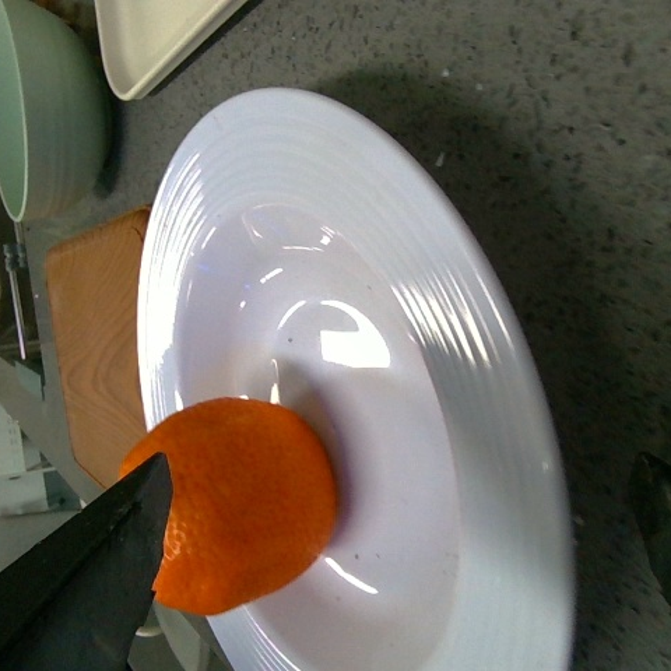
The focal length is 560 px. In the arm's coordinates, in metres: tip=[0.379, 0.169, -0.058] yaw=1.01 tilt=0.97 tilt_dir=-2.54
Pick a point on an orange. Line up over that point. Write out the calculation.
Orange: at (253, 485)
Spot straight below the gripper: (465, 443)
Gap right in the image: about -0.074 m
Gap up in the image: about -0.036 m
Image right, in the arm's axes = (cos(yaw), sin(yaw)) = (cos(1.01), sin(1.01)) = (0.532, 0.847)
Image up, in the arm's axes = (-sin(yaw), cos(yaw)) = (-0.847, 0.532)
Move = gap right * image right + gap up * image up = -0.074 * (0.532, 0.847) + (-0.036) * (-0.847, 0.532) = (-0.009, -0.082) m
Target = tip + move = (0.379, 0.169) + (-0.009, -0.082) = (0.370, 0.087) m
Distance to move = sqrt((-0.009)^2 + (-0.082)^2) = 0.082 m
Lined up already (within 0.02 m)? 0.082 >= 0.02, so no
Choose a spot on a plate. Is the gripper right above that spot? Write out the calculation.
Plate: at (316, 280)
Spot straight below the gripper: (465, 443)
Gap right in the image: about -0.086 m
Gap up in the image: about 0.026 m
Image right, in the arm's axes = (cos(yaw), sin(yaw)) = (cos(1.01), sin(1.01)) = (0.532, 0.847)
Image up, in the arm's axes = (-sin(yaw), cos(yaw)) = (-0.847, 0.532)
Move = gap right * image right + gap up * image up = -0.086 * (0.532, 0.847) + 0.026 * (-0.847, 0.532) = (-0.068, -0.059) m
Target = tip + move = (0.379, 0.169) + (-0.068, -0.059) = (0.311, 0.110) m
Distance to move = sqrt((-0.068)^2 + (-0.059)^2) = 0.090 m
Lined up (within 0.02 m)? 0.090 >= 0.02, so no
